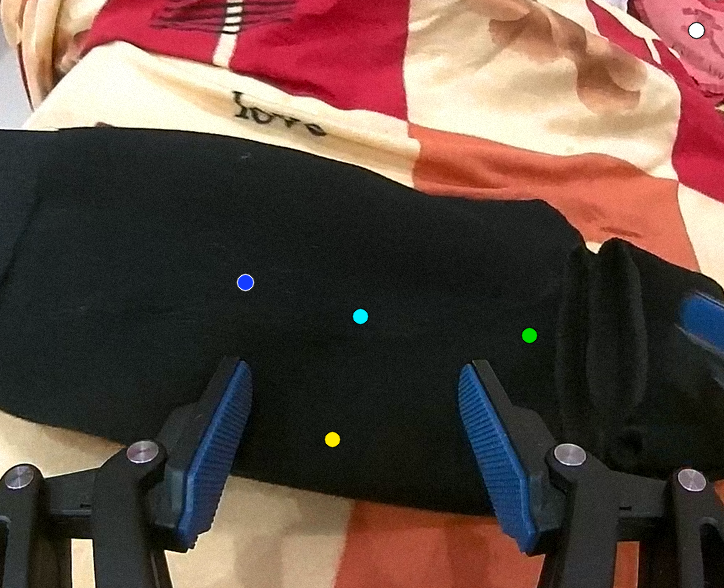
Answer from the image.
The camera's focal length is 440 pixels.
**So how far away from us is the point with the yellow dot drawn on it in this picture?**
5.6 inches

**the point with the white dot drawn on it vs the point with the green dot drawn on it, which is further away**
the point with the white dot drawn on it

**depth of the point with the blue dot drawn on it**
6.0 inches

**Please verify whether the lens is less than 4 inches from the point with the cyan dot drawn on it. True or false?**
false

